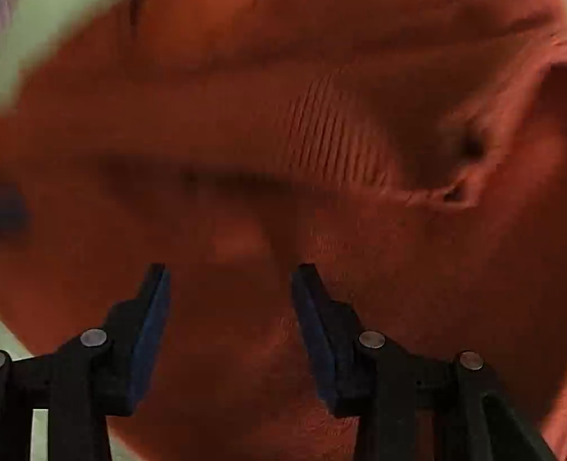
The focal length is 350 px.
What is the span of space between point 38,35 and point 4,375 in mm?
535

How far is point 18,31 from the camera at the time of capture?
40.5 centimetres

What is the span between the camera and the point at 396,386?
0.215 feet

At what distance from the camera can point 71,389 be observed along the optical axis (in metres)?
0.06

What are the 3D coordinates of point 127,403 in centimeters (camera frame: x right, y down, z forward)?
(-3.1, 3.8, 6.3)

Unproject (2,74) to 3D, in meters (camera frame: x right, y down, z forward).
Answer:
(-0.484, -0.260, 0.413)

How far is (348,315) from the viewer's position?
0.09 meters

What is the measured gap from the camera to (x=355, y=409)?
7.0 cm

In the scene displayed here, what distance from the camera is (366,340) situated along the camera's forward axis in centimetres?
7.9

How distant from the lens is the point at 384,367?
71 mm

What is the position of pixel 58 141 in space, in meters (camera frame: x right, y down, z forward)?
(-0.158, -0.060, 0.204)

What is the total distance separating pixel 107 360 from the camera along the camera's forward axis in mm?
69

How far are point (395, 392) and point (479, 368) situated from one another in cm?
2.5

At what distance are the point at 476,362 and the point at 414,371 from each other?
1.8 cm

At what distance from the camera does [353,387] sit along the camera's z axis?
7.0 centimetres

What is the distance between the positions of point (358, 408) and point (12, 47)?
690 mm
